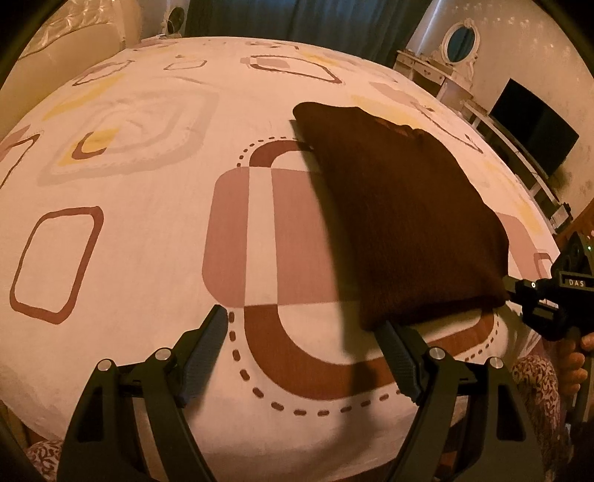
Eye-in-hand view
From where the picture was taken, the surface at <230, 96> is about 26 centimeters away.
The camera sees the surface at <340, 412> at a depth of 9 centimeters.
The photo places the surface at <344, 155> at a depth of 17 centimeters.
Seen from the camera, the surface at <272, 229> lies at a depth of 15 centimeters.
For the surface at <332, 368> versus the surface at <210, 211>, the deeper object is the surface at <210, 211>.
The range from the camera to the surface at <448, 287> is 12 centimeters.
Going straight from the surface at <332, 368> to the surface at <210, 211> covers 12 centimeters.
